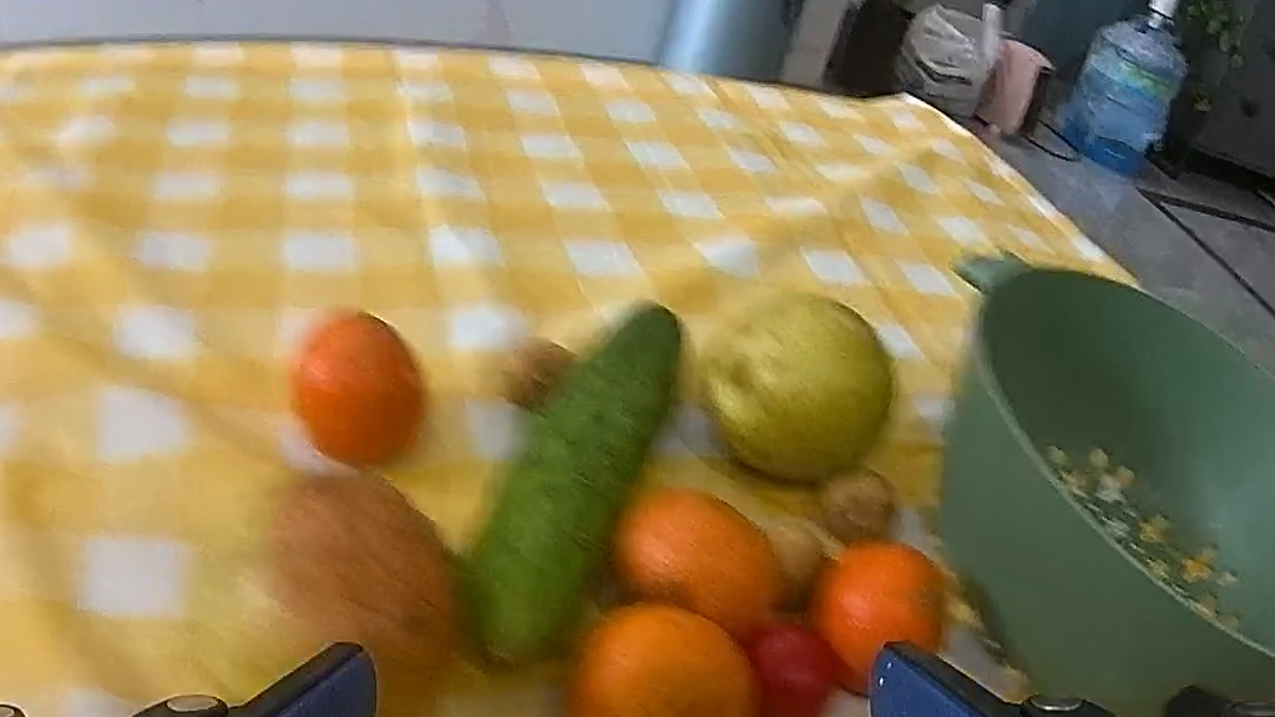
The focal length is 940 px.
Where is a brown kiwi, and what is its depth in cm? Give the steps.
Position in the image: (369, 570)
Opposite edges: (276, 496), (452, 666)
Span in pixels = √((452 − 276)² + (666 − 496)²) = 245 px
Actual span ≈ 5.4 cm
Depth = focal length × actual span / span in pixels = 940 × 5.4 / 245 = 20.7 cm
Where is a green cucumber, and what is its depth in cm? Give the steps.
Position in the image: (575, 485)
Opposite edges: (513, 452), (628, 504)
Span in pixels = √((628 − 513)² + (504 − 452)²) = 126 px
Actual span ≈ 3.5 cm
Depth = focal length × actual span / span in pixels = 940 × 3.5 / 126 = 26.1 cm
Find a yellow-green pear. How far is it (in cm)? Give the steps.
Position in the image: (799, 385)
Opposite edges: (756, 296), (842, 476)
Span in pixels = √((842 − 756)² + (476 − 296)²) = 199 px
Actual span ≈ 6.7 cm
Depth = focal length × actual span / span in pixels = 940 × 6.7 / 199 = 31.6 cm
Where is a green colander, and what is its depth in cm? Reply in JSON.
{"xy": [1167, 489], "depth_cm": 36.1}
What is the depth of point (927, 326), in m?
0.436
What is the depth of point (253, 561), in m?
0.185
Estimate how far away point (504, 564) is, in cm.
22.9
